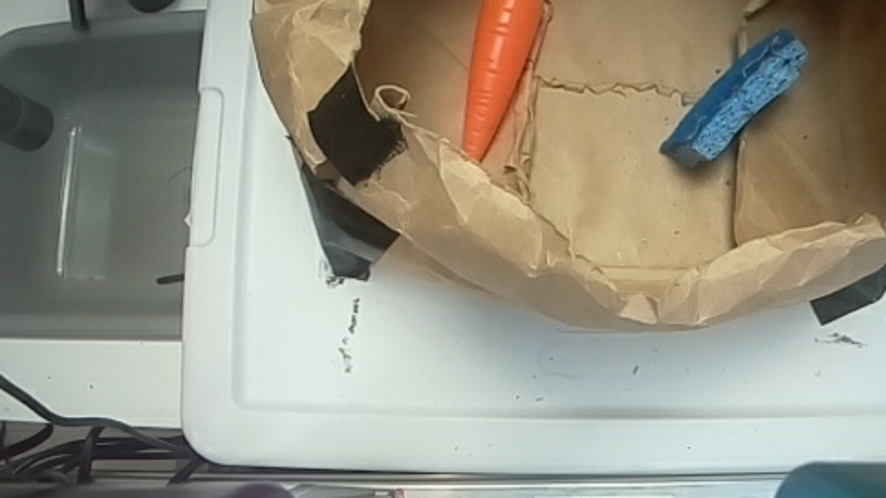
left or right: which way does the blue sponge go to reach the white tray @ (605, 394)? left
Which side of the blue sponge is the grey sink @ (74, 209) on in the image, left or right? left
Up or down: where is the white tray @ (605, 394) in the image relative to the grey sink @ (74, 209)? down
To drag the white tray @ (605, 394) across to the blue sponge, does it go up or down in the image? up
